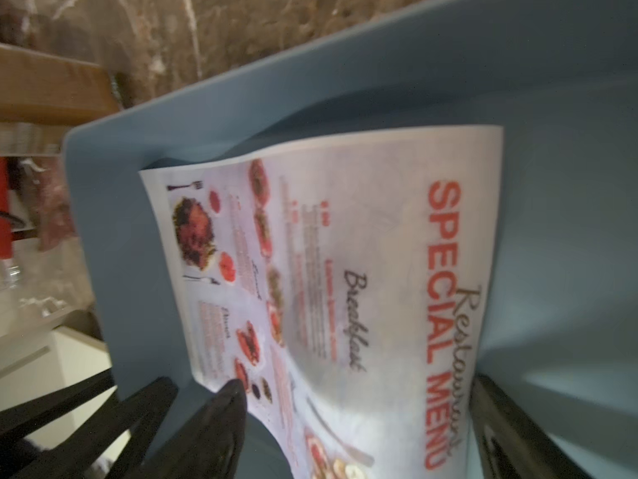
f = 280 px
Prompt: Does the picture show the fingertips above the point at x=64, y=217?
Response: No.

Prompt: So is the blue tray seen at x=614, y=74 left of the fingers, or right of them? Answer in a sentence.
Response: With the gripper as reference, the blue tray seen at x=614, y=74 sits to the right.

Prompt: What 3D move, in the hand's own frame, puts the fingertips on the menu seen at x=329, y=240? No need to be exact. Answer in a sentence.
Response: In gripper coordinates, the offset from the fingertips to the menu seen at x=329, y=240 is 9 millimetres left, 47 millimetres up and 14 millimetres forward.

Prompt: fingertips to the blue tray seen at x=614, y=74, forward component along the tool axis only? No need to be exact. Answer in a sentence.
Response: To be level with the blue tray seen at x=614, y=74, the gripper must still advance 7 millimetres.

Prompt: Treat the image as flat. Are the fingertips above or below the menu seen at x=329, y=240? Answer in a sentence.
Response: The fingertips appear below the menu seen at x=329, y=240 in the image.

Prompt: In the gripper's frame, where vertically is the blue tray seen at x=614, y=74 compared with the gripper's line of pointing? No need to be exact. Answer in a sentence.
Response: The vertical component of the blue tray seen at x=614, y=74's offset from the gripper axis, in the wrist image, is 89 millimetres up.

